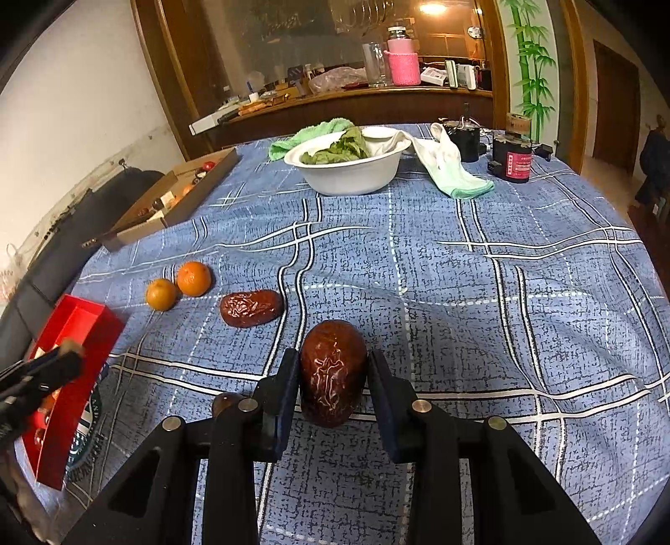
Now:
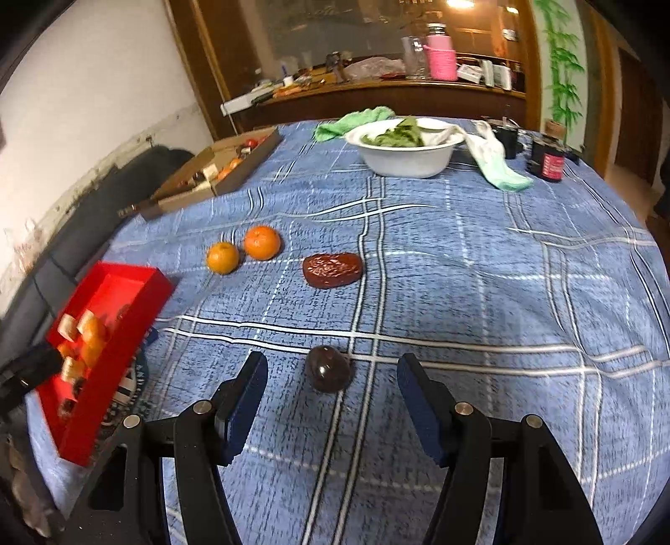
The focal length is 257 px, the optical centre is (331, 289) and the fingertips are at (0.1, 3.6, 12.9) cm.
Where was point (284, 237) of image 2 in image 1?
[215, 272]
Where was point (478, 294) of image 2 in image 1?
[403, 331]
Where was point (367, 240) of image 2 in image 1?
[286, 273]
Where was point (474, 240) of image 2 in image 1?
[409, 263]
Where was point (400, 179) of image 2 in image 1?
[339, 197]
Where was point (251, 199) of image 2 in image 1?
[196, 229]
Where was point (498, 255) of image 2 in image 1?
[438, 279]
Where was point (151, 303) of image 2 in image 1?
[104, 339]
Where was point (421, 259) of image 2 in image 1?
[339, 292]
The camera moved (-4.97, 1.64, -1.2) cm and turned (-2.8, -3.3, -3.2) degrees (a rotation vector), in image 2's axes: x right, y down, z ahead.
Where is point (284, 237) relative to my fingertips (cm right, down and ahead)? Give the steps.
In image 1: (215, 272)
Lens distortion: too large to triangulate
Depth ≈ 24.0 cm
Right of the camera = (x - centre x) · depth / focal length = (284 - 331) · 24.0 / 257 = -4.4 cm
Down from the camera = (y - centre y) · depth / focal length = (237 - 289) · 24.0 / 257 = -4.9 cm
Offset = (right, down, depth) - fingertips = (-4.4, -4.9, 24.0) - (0.1, 3.6, 12.9) = (-4.5, -8.5, 11.1) cm
Between the fingers? no
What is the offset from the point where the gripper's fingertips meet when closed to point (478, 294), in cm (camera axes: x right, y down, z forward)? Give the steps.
In image 1: (403, 331)
Lens distortion: too large to triangulate
Depth ≈ 15.1 cm
Right of the camera ≈ 9.8 cm
Down from the camera ≈ 0.3 cm
Offset = (right, down, depth) - fingertips = (9.8, 0.3, 15.1) - (0.1, 3.6, 12.9) = (9.7, -3.3, 2.2) cm
Between the fingers? no
